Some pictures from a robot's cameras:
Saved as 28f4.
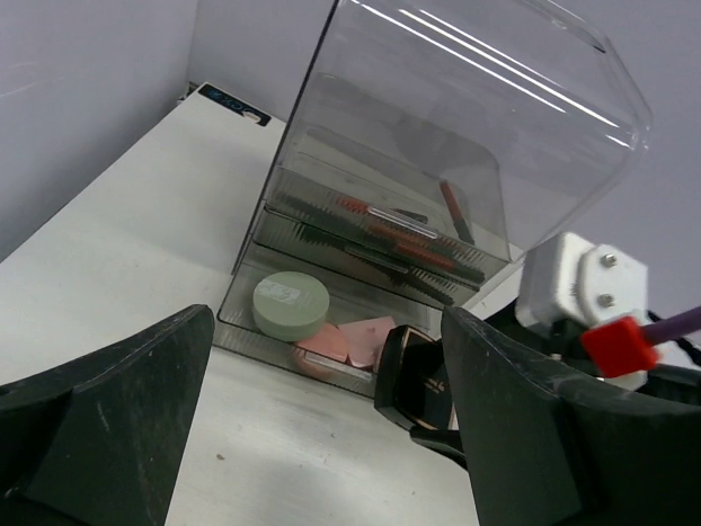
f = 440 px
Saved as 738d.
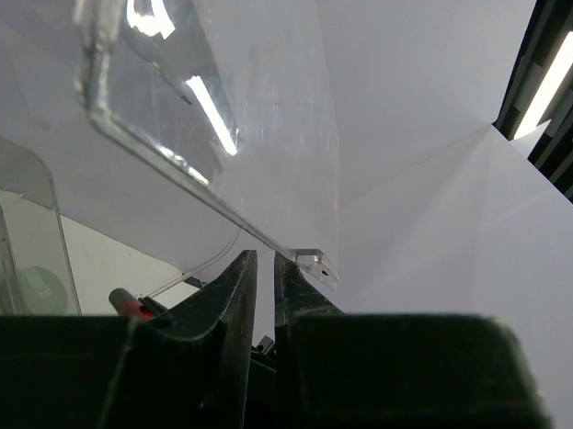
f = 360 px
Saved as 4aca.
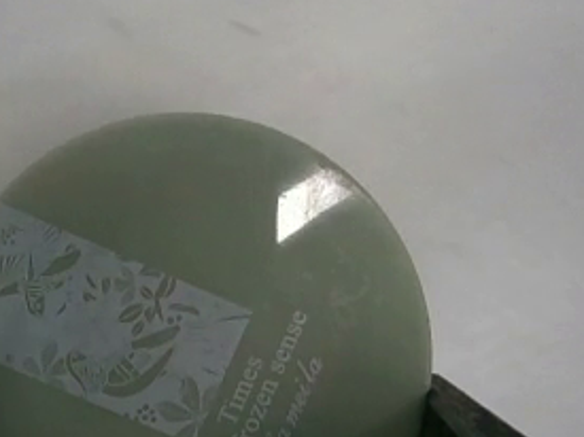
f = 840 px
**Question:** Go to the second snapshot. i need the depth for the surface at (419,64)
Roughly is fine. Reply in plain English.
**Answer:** About 71 centimeters.

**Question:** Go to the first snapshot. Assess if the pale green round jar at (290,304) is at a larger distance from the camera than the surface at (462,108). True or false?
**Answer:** True

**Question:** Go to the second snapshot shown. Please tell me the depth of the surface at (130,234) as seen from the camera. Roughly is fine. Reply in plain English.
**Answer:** About 72 centimeters from the camera.

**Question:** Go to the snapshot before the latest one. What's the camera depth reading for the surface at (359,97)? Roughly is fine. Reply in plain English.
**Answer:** Around 72 centimeters.

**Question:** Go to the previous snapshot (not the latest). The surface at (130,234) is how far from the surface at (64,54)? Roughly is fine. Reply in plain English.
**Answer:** Close to 39 centimeters.

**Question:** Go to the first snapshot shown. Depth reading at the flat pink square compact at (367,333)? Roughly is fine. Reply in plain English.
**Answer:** Depth: 49 centimeters.

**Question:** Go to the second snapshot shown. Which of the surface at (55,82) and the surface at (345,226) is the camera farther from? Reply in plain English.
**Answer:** The surface at (345,226) is further away.

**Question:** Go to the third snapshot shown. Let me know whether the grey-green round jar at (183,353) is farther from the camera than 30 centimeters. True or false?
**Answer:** False

